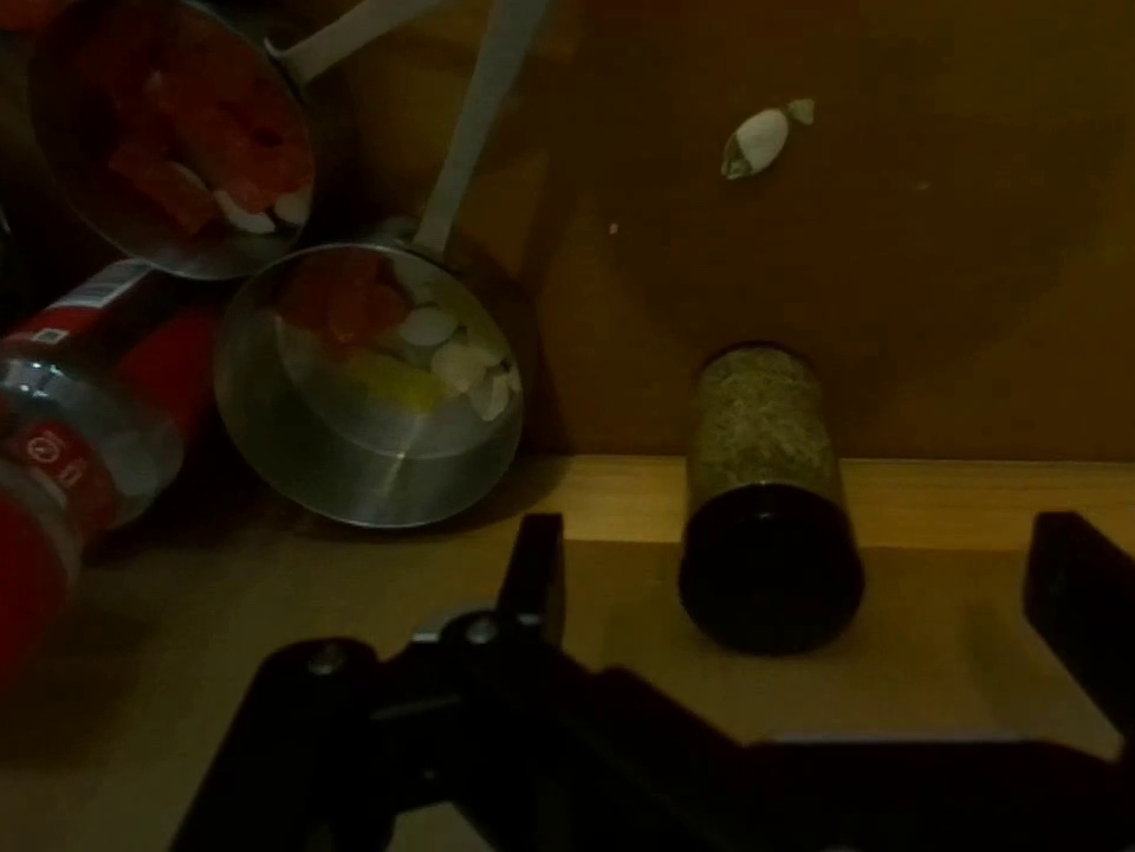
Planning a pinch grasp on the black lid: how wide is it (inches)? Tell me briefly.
That'd be about 1.8 inches.
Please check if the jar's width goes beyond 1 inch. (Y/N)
Y.
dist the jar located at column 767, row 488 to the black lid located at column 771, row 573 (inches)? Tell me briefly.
About 0.9 inches.
